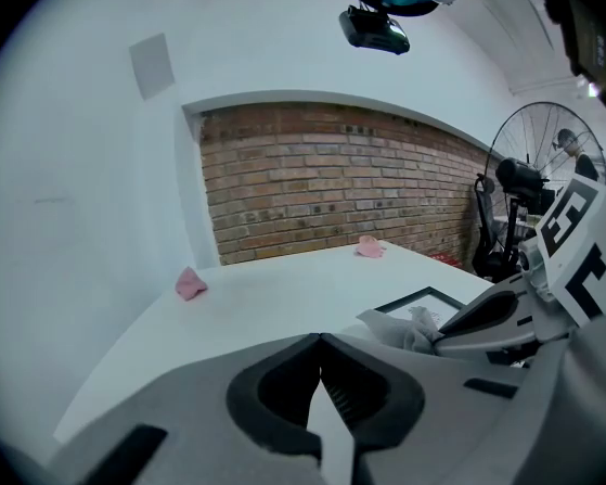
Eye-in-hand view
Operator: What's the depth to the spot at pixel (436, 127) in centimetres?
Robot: 78.5
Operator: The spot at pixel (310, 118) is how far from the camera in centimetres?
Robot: 71.3
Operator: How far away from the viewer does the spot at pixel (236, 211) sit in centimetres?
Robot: 73.8
